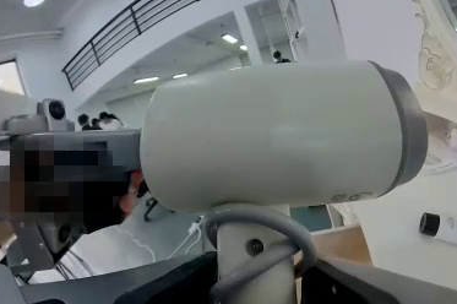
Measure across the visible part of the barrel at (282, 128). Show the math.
True size ≈ 6.3 cm
Endpoints: (278, 65), (287, 205)
Size in pixels = √((287 − 278)² + (205 − 65)²) = 140 px
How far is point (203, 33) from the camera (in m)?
3.35
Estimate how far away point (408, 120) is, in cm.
6.6
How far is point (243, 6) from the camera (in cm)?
273.0
